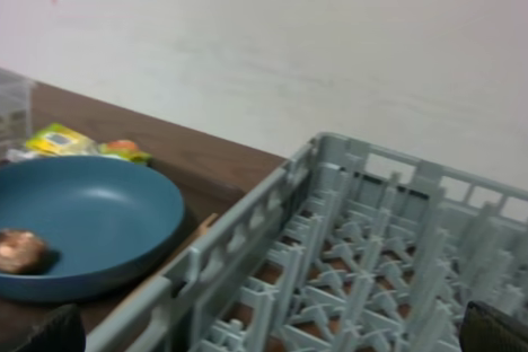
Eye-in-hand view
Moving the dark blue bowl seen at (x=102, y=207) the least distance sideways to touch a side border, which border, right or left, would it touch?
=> left
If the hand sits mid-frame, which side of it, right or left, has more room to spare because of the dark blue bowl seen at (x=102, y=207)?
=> right
